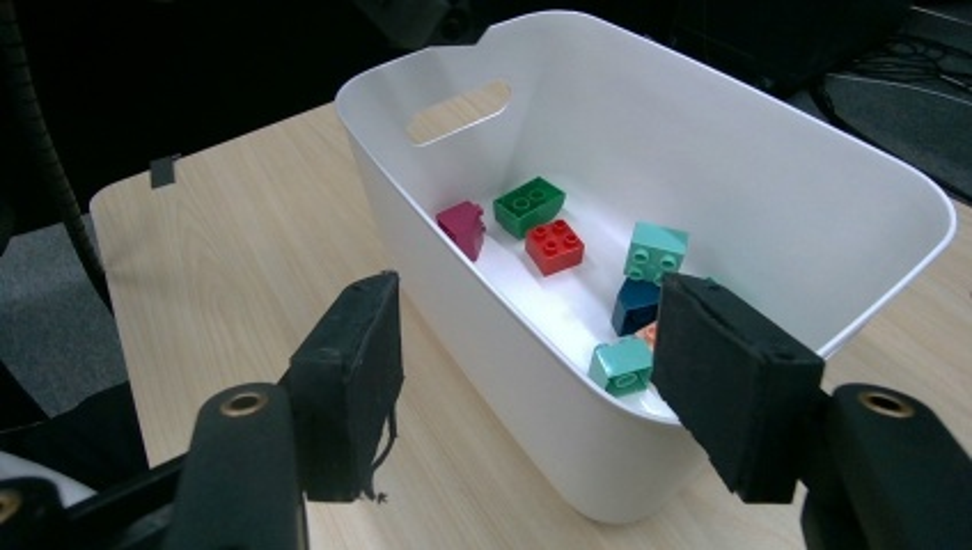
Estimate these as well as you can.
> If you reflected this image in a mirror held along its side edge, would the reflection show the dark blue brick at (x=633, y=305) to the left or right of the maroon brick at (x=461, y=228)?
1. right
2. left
2.
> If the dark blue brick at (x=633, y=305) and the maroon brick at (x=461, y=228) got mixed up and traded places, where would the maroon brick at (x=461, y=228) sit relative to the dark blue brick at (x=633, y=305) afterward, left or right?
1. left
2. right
2.
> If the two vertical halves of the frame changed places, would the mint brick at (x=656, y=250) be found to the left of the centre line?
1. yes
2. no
1.
